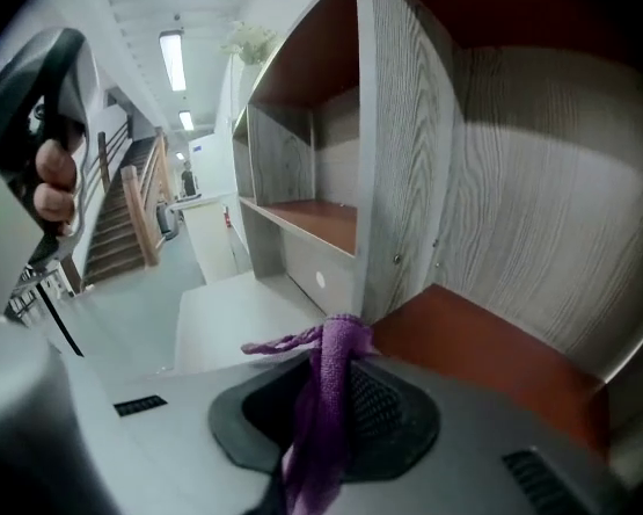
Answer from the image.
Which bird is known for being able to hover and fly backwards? The hummingbird
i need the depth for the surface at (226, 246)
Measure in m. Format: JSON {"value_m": 1.231}
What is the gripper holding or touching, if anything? A purple cloth
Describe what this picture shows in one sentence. A wrist or gripper camera looks past a purple cloth at a wood-grain shelving unit with reddish-brown shelves, with a staircase and a bright room in the background on the left.
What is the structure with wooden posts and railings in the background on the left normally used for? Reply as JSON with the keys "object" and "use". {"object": "staircase", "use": "walking up and down between floors"}
